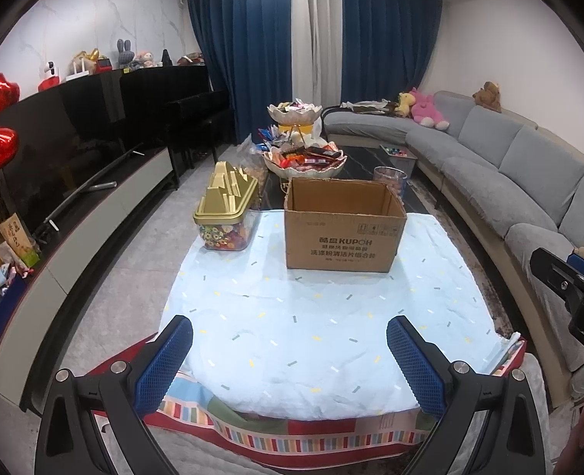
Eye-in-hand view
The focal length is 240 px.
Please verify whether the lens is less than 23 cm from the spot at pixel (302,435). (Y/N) N
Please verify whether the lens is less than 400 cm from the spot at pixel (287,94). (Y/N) Y
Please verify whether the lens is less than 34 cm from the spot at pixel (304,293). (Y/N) N
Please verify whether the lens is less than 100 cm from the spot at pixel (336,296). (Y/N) Y
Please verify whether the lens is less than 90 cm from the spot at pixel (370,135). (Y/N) N
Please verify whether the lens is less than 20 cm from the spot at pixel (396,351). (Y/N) Y
